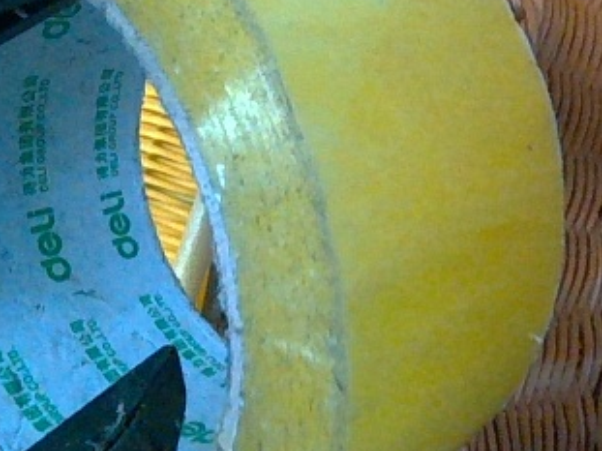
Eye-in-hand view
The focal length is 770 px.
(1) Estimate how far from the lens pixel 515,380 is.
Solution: Approximately 11.2 cm.
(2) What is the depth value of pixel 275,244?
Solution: Roughly 7.9 cm.
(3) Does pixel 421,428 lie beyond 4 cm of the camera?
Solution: Yes.
